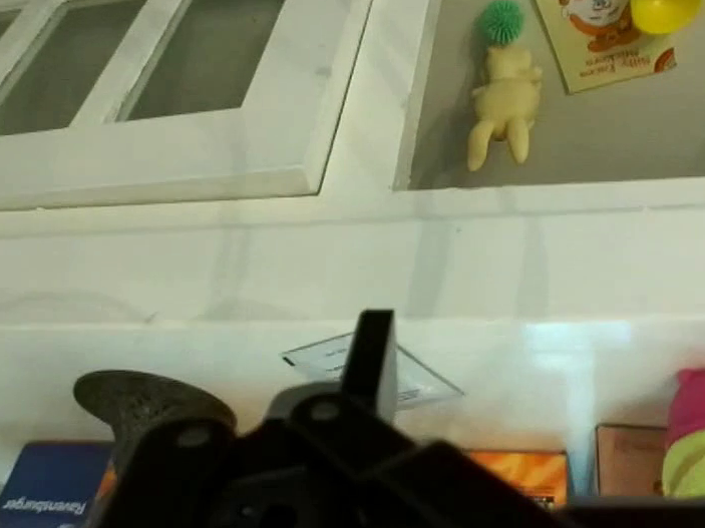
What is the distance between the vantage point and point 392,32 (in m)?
0.53

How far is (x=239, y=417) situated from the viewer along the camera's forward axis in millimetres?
453

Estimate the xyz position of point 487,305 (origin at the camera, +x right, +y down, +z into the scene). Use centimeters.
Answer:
(6.2, 1.9, 33.2)

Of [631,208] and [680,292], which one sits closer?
[680,292]

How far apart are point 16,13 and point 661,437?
663mm

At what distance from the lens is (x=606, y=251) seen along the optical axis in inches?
12.97

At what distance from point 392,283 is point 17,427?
322mm

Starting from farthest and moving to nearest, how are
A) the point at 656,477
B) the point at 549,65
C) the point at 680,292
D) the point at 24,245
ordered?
the point at 549,65, the point at 24,245, the point at 656,477, the point at 680,292

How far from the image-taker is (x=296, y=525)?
119 mm

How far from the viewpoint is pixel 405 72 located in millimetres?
491

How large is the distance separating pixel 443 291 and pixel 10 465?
433 millimetres

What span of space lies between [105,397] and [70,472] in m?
0.12

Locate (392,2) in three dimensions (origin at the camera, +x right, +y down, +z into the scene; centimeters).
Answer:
(3.0, -19.7, 54.9)

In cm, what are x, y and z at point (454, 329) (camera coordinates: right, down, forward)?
(4.7, 3.0, 33.6)

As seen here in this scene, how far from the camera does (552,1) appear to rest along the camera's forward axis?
61.2cm

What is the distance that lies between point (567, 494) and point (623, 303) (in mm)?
167

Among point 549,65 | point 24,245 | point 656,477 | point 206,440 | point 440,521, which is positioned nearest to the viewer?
point 440,521

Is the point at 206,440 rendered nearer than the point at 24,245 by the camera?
Yes

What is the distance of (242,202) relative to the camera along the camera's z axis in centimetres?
43.0

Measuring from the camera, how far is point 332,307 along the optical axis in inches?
14.07

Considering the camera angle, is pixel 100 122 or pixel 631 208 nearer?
pixel 631 208

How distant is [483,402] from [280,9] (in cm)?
36.2

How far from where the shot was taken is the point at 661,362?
1.084 feet
